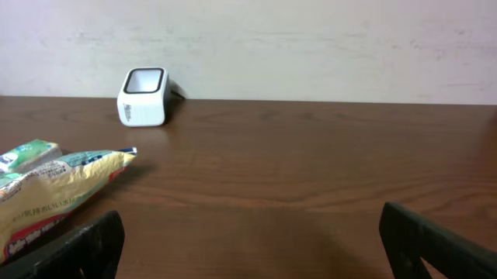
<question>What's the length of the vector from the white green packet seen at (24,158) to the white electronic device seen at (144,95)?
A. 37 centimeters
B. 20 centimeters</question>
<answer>B.</answer>
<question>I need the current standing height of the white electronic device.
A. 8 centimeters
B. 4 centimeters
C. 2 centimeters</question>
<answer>A.</answer>
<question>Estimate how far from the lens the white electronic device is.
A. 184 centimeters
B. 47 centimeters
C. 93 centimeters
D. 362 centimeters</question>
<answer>B.</answer>
